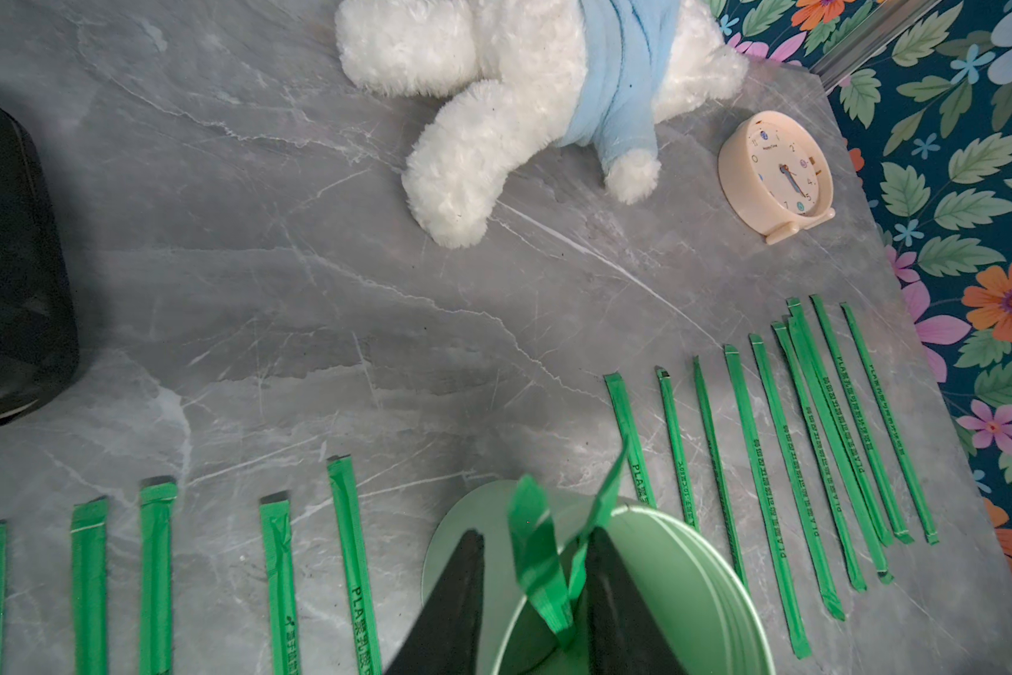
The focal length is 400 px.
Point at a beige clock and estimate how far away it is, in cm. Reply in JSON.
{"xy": [777, 182], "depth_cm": 41.7}
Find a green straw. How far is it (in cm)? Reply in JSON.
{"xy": [851, 320], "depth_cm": 44.4}
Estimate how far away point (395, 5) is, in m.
0.264
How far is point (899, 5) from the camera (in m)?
0.506
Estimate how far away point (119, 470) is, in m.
0.202
